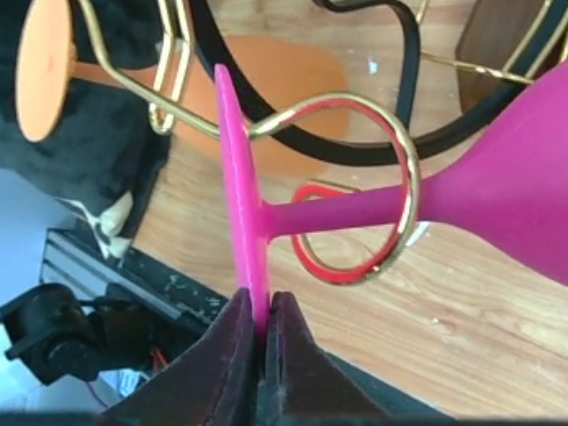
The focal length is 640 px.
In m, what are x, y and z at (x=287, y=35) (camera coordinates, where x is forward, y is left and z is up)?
(0.574, -0.003, 0.159)

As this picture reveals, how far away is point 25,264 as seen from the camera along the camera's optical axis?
91.6 centimetres

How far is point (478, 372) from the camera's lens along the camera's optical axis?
40.8 centimetres

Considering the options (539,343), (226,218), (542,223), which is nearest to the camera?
(542,223)

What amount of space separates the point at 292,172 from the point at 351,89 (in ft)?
0.313

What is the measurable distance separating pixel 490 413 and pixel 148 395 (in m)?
0.362

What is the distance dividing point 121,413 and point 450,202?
0.341 feet

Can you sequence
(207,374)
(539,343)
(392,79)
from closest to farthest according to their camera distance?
(207,374), (539,343), (392,79)

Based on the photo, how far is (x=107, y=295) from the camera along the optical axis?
77.6 cm

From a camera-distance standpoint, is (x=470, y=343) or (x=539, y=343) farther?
(x=470, y=343)

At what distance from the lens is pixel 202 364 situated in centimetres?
9.9

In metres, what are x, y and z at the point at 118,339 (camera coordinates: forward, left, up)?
(0.637, 0.165, -0.127)

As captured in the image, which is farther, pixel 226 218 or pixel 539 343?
pixel 226 218

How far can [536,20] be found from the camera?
0.361 meters

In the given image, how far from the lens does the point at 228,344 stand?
108 millimetres

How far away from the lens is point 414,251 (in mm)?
452

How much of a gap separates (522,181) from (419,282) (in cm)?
30.7

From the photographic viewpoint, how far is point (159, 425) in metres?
0.075

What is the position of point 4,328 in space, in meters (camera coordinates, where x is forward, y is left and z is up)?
(0.592, 0.260, -0.107)

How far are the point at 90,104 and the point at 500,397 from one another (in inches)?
17.75

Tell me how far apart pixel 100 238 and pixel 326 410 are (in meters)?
0.698

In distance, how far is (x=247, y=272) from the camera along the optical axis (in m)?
0.143
